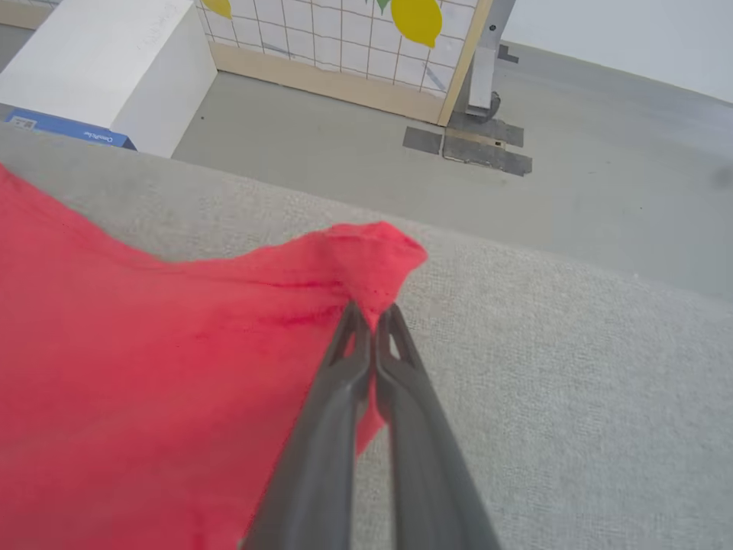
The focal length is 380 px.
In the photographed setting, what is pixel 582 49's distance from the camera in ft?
2.400

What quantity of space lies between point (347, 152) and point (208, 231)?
512 mm

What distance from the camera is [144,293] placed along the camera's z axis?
8.20 inches

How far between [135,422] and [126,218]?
128 mm

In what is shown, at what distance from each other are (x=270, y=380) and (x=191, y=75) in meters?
0.701

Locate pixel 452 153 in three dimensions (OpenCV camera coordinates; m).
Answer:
(0.164, -0.232, 0.717)

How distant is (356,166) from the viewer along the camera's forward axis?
69.3 centimetres

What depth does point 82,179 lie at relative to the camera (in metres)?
0.245

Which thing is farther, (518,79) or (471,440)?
(518,79)

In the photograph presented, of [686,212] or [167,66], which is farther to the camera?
[686,212]

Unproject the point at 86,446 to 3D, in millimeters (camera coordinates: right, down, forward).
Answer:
(-133, 81, 171)

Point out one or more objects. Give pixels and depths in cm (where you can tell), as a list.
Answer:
- white box (105, 69): 55.4 cm
- tiled panel (342, 37): 62.3 cm
- red hem (372, 251)

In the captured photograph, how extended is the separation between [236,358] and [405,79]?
0.628 m

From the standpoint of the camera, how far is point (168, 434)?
0.177m

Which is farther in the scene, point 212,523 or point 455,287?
point 455,287

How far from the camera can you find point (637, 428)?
21.5cm

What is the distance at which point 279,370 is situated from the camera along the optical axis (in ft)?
0.632

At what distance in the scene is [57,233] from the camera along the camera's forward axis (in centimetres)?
22.4
